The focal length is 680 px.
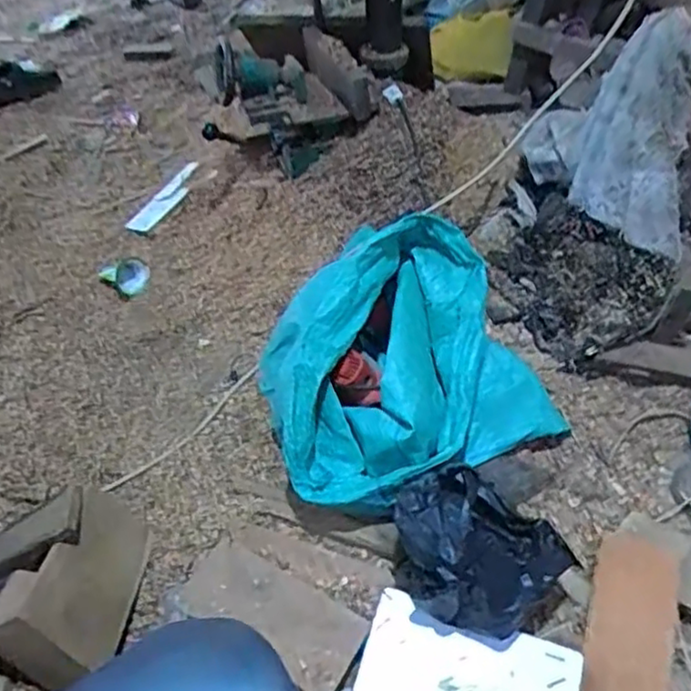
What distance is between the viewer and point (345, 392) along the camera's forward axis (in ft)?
2.976

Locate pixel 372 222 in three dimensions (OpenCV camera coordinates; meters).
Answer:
(0.047, -0.217, 1.206)

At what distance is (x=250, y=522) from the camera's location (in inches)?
34.81

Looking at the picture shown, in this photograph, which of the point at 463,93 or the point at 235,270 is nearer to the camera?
the point at 235,270

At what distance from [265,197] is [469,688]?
0.910 m

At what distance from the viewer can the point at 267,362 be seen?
3.498 feet

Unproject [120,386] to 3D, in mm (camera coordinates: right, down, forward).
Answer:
(-354, 65, 1074)

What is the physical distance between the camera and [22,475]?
3.090 feet

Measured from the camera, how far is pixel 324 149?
1339 mm

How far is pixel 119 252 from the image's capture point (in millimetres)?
1365

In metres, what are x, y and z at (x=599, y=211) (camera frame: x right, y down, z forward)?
(0.406, -0.215, 1.091)

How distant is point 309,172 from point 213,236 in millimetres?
225

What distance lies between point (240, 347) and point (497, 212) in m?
0.526

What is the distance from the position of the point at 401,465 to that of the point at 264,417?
28.5 cm

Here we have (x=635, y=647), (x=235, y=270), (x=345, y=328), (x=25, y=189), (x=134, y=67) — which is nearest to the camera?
(x=635, y=647)

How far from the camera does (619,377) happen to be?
1039mm

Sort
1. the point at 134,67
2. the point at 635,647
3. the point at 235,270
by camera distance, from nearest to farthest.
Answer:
the point at 635,647 < the point at 235,270 < the point at 134,67

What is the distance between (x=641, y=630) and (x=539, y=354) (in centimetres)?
45.4

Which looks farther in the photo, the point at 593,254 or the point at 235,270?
the point at 235,270

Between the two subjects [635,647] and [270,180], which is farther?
[270,180]

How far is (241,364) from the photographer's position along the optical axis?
1.097 meters

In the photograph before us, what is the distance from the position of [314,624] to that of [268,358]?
428mm

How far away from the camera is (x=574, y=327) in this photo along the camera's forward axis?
3.616 feet
